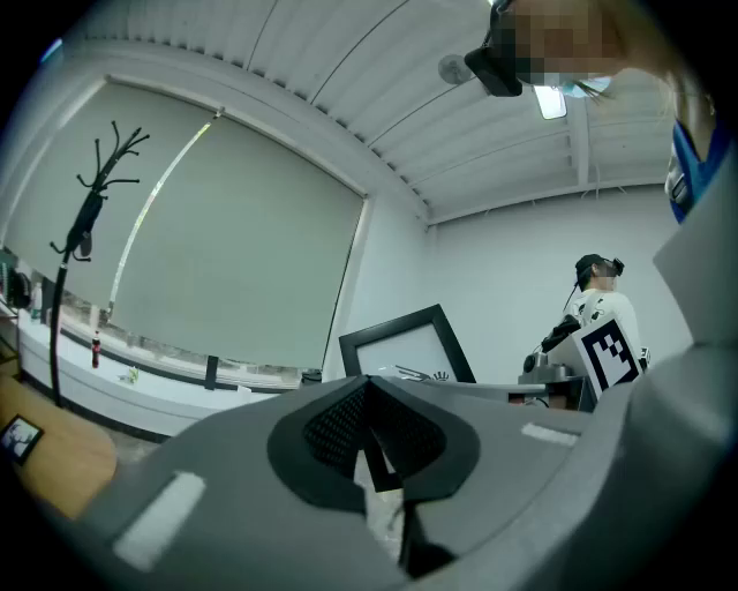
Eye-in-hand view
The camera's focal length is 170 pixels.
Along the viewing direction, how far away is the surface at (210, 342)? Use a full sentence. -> Along the camera's viewing axis, the surface at (210, 342) is 100 cm out.
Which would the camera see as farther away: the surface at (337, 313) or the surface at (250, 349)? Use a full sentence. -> As for the surface at (337, 313) and the surface at (250, 349), the farther away is the surface at (337, 313).
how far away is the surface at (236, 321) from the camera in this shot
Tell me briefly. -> The surface at (236, 321) sits 115 cm from the camera.
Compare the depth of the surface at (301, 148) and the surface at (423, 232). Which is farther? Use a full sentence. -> Of the pair the surface at (301, 148) and the surface at (423, 232), the one farther out is the surface at (423, 232).
